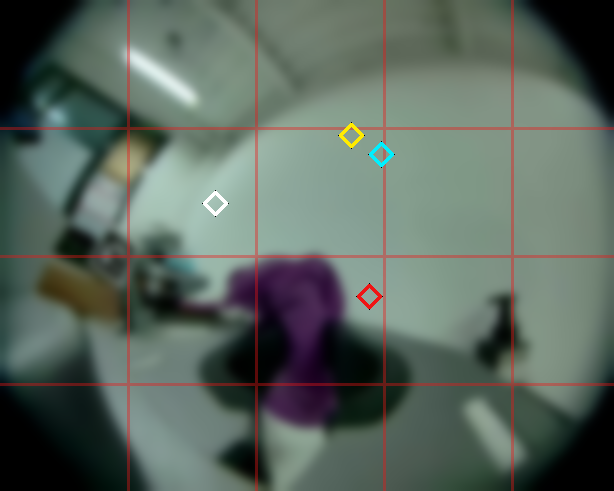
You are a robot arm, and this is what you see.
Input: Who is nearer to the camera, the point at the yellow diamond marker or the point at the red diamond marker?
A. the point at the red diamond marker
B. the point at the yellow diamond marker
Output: A
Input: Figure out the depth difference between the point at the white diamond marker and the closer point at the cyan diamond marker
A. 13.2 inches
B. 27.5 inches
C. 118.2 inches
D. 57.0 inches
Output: B
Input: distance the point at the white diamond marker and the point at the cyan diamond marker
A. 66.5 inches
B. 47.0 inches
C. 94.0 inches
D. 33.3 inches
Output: B
